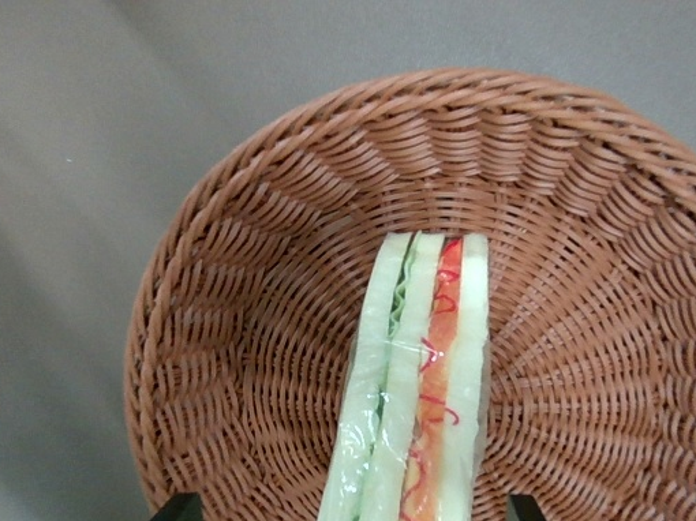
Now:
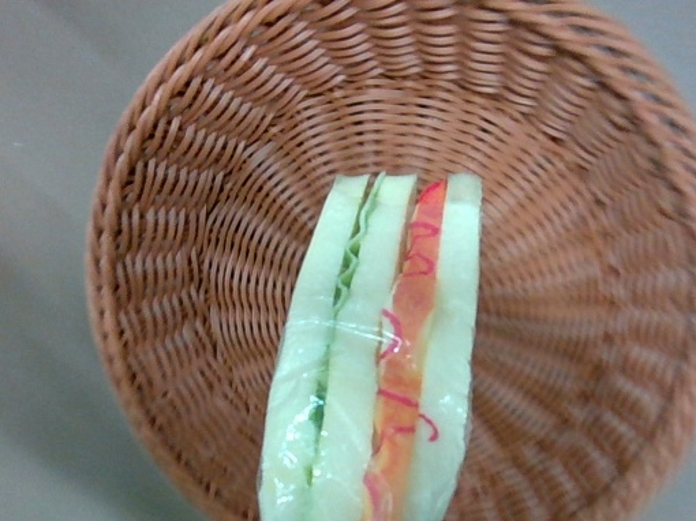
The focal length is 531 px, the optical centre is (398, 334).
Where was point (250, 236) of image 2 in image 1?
[305, 304]
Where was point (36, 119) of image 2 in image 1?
[95, 139]
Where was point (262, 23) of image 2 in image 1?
[383, 115]
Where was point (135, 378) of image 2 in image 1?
[159, 436]
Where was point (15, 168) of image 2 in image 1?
[60, 184]
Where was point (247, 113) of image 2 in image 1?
[334, 187]
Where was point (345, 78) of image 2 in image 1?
[440, 171]
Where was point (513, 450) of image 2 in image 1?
out of view
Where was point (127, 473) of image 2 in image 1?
[110, 517]
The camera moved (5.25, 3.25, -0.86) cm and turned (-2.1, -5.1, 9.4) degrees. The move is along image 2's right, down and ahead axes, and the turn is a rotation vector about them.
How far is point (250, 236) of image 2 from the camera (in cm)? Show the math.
Same point in image 1: (305, 304)
Lens distortion: small
Without the rotation = (305, 304) rotated by (2.1, 5.1, -9.4) degrees = (348, 297)
Shift in x = 348 - 250 = 98 px
Pixels from centre = 348 - 398 = -50 px
Depth = (focal length * move right - pixels from centre * move ahead) / shift = (531 * 5.25 - (-50) * (-0.86)) / 98 = (2787.75 - 43) / 98 = 2744.75 / 98 = 28.0 cm
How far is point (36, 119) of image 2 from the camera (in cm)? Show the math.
Same point in image 1: (95, 139)
Lens distortion: small
Without the rotation = (95, 139) rotated by (2.1, 5.1, -9.4) degrees = (124, 173)
Shift in x = 124 - 36 = 88 px
Pixels from centre = 124 - 398 = -274 px
Depth = (focal length * move right - pixels from centre * move ahead) / shift = (531 * 5.25 - (-274) * (-0.86)) / 88 = (2787.75 - 235.64) / 88 = 2552.11 / 88 = 29.0 cm
